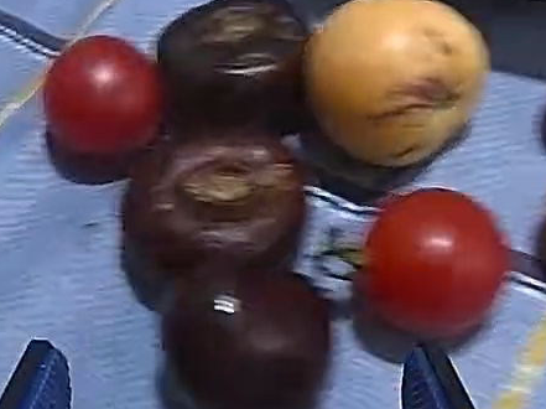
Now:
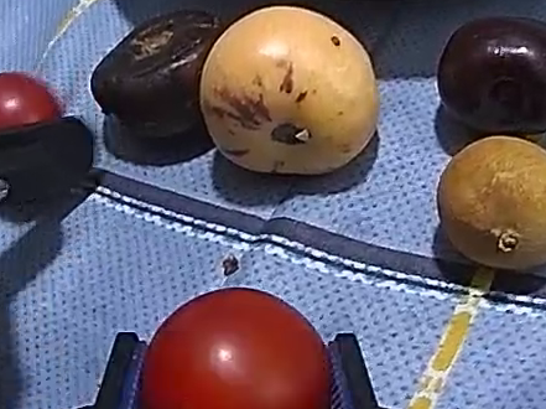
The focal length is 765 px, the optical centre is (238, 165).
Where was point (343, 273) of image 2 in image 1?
hidden
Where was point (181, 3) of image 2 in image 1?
out of view
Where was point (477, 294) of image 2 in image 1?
out of view
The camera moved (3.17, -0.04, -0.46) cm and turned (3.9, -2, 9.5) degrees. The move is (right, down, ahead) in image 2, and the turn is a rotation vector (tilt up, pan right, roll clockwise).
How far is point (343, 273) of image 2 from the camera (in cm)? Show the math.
In image 1: hidden, so can't triangulate
Estimated depth ≈ 16.6 cm
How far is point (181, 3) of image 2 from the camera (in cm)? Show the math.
In image 1: out of view, so can't triangulate
Estimated depth ≈ 25.3 cm
